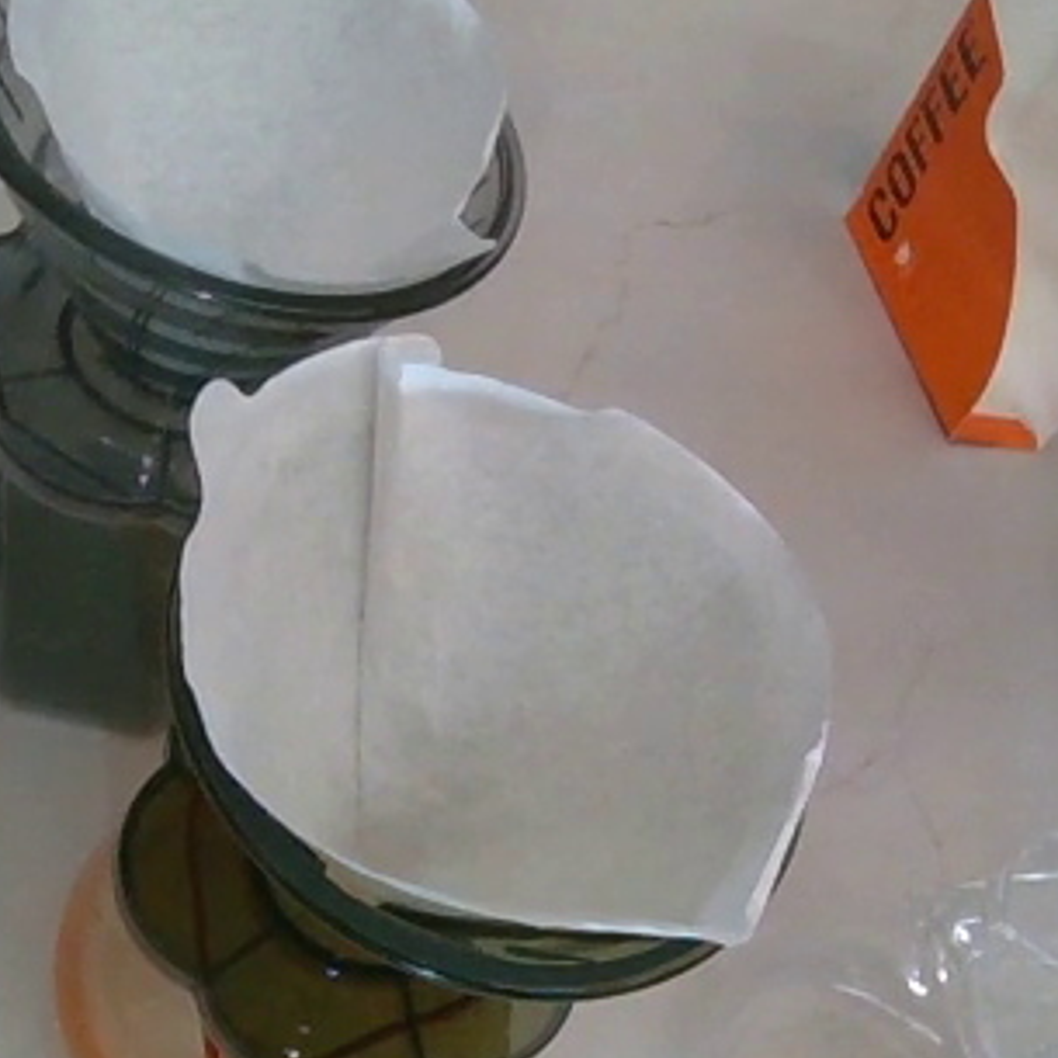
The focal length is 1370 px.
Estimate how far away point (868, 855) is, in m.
0.44
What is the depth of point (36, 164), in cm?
21.2
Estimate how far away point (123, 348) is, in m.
0.26
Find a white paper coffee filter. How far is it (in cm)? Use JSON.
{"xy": [501, 646], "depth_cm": 24.4}
